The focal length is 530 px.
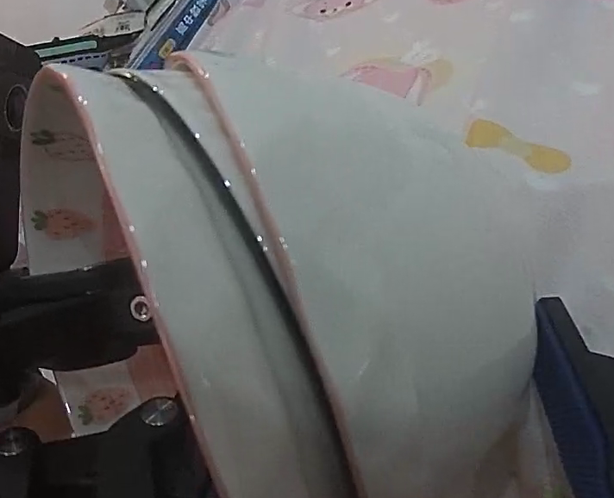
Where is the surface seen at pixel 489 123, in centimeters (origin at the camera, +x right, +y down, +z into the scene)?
(6.0, -4.1, 16.3)

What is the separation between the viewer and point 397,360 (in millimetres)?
77

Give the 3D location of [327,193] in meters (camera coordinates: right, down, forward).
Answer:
(0.003, -0.008, 0.079)

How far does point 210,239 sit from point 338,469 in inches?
1.51

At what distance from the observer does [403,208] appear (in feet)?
0.284

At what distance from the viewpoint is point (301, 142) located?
8.2 centimetres

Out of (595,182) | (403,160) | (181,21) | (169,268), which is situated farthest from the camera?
(181,21)

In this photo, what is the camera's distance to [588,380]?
83mm

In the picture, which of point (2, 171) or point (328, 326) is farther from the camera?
point (2, 171)

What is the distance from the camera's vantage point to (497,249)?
0.315 feet

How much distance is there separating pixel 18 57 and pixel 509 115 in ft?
0.578

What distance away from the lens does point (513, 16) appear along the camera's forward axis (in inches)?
7.25

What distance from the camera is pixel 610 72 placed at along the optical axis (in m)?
0.144

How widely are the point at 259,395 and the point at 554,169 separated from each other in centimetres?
11.3

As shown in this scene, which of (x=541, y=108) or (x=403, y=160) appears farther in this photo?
(x=541, y=108)

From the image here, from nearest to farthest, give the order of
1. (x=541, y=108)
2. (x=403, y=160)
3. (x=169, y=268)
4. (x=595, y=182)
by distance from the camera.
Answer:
(x=169, y=268) → (x=403, y=160) → (x=595, y=182) → (x=541, y=108)

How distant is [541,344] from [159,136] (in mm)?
82

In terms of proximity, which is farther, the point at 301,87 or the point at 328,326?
the point at 301,87

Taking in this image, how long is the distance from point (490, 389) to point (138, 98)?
0.078 m

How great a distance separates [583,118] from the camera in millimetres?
144

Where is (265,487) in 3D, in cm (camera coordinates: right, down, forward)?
(-0.7, 3.3, 6.9)

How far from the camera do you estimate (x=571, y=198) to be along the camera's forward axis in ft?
0.435

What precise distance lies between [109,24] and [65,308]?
1.398 ft
